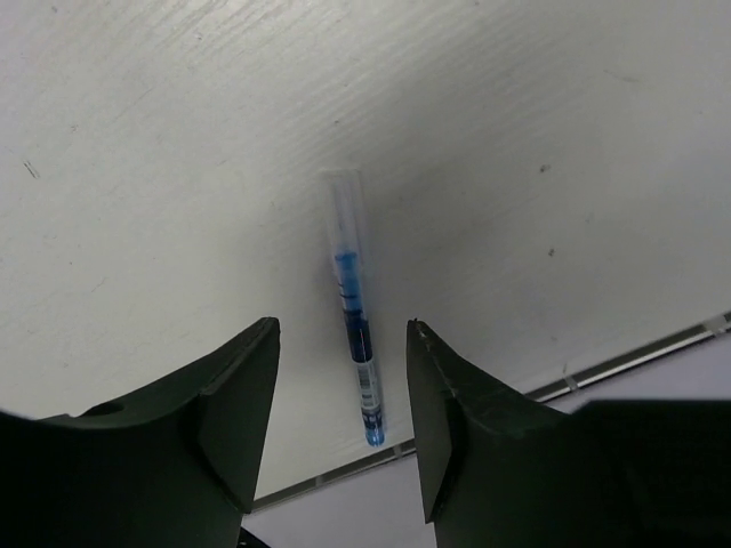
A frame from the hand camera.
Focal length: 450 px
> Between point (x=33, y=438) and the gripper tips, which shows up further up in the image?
The gripper tips
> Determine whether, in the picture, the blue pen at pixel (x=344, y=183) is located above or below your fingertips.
Above
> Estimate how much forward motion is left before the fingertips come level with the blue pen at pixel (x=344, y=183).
Approx. 1.9 inches
